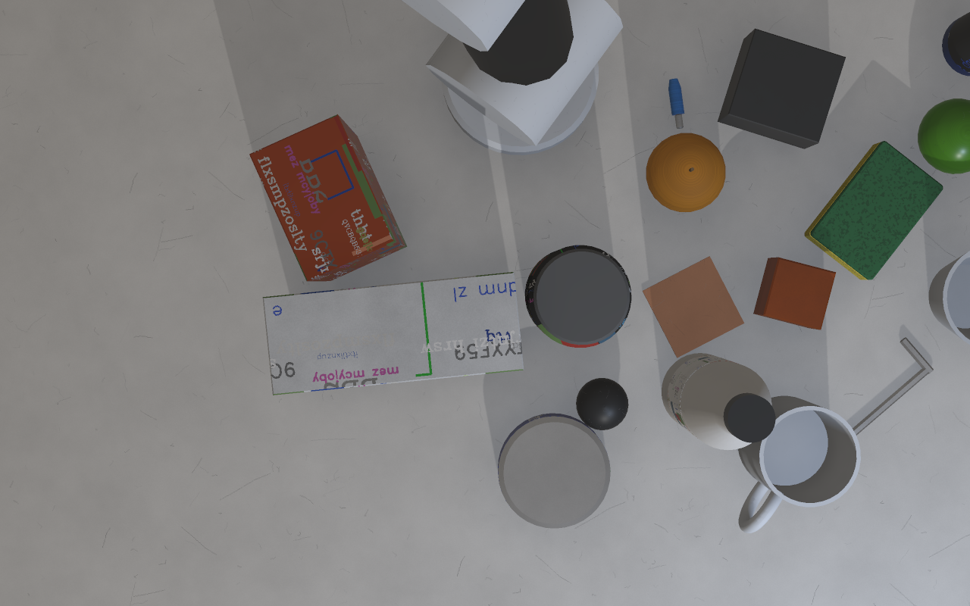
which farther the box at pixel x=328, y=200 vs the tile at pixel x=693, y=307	The tile.
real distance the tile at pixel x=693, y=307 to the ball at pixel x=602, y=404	0.109m.
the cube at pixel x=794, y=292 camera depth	1.146m.
